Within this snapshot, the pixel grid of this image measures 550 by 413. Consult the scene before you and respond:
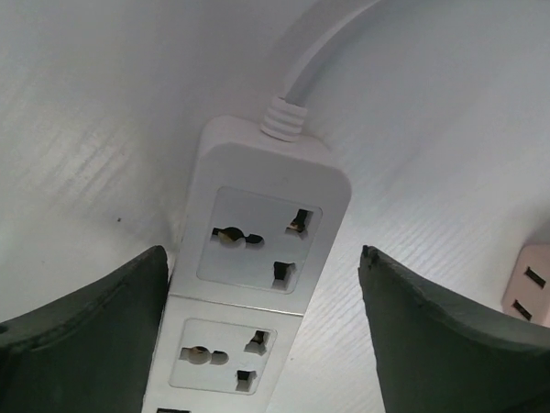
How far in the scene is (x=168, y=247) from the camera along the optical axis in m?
0.156

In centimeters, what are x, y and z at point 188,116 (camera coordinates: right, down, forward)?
(-3.0, -3.1, 13.7)

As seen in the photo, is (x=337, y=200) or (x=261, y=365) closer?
(x=337, y=200)

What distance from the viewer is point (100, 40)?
12.3 cm

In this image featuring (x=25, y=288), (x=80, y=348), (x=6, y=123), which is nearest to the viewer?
(x=80, y=348)

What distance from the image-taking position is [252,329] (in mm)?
137

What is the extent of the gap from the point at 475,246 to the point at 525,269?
0.086ft

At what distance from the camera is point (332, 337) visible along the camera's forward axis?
18.8 centimetres

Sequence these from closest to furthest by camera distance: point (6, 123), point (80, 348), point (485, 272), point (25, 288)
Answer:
1. point (80, 348)
2. point (6, 123)
3. point (25, 288)
4. point (485, 272)

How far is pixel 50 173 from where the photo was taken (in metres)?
0.138

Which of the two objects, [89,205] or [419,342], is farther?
[89,205]

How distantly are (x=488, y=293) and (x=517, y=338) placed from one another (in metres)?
0.142

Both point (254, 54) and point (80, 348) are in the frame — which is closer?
point (80, 348)

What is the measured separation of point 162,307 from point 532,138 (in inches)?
6.20

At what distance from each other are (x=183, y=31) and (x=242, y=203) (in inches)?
2.34

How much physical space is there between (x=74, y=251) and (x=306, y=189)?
97mm

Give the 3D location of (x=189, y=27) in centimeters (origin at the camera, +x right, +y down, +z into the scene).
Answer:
(-2.8, -5.7, 12.5)

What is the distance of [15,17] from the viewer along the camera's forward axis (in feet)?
0.385

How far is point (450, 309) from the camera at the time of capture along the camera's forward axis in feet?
0.282

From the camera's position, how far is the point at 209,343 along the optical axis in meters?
0.137

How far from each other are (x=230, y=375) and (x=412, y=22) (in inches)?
5.53

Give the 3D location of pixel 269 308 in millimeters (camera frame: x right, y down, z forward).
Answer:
(-2, 35, 135)

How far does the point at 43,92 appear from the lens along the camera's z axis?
0.417 feet
